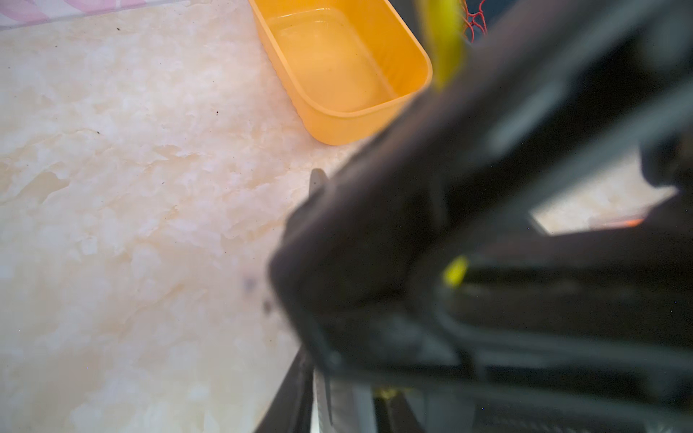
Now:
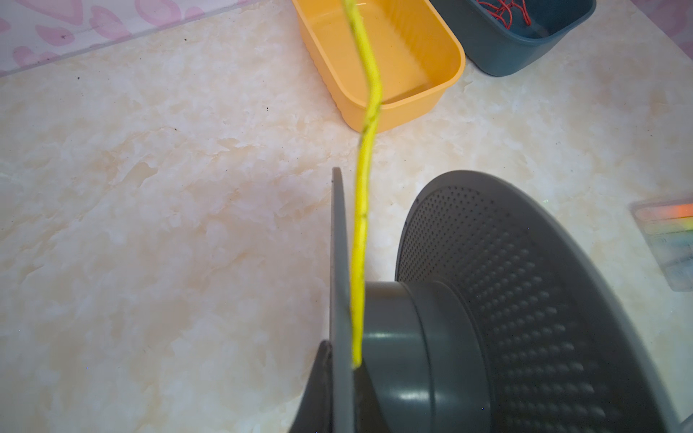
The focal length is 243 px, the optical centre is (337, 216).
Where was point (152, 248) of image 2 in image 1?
[54, 282]
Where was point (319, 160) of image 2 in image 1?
[278, 173]
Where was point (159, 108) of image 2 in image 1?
[78, 106]
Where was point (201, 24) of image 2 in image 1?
[140, 14]
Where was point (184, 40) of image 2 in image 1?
[117, 30]
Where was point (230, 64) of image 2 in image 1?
[174, 60]
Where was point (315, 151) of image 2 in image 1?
[273, 162]
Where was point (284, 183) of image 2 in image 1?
[235, 198]
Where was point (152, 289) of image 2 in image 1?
[49, 339]
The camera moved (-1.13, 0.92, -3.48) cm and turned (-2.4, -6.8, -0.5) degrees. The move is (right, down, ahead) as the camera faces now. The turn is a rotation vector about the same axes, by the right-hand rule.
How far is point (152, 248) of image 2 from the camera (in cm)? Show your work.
In image 1: (54, 282)
Lens distortion: small
With the camera's turn undone = (54, 282) rotated by (2.4, 6.8, 0.5) degrees = (116, 262)
Parallax in x = 116 - 152 = -36 px
Pixels from centre = 116 - 337 = -221 px
Depth = (focal length × move right - pixels from centre × move ahead) / parallax = (243 × (-1.13) - (-221) × (-3.48)) / (-36) = (-274.59 - 769.08) / (-36) = -1043.67 / (-36) = 29.0 cm
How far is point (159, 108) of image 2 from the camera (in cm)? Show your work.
In image 1: (78, 106)
Lens distortion: small
With the camera's turn undone = (78, 106) rotated by (2.4, 6.8, 0.5) degrees = (130, 104)
Parallax in x = 130 - 159 = -29 px
Pixels from centre = 130 - 337 = -207 px
Depth = (focal length × move right - pixels from centre × move ahead) / parallax = (243 × (-1.13) - (-207) × (-3.48)) / (-29) = (-274.59 - 720.36) / (-29) = -994.95 / (-29) = 34.3 cm
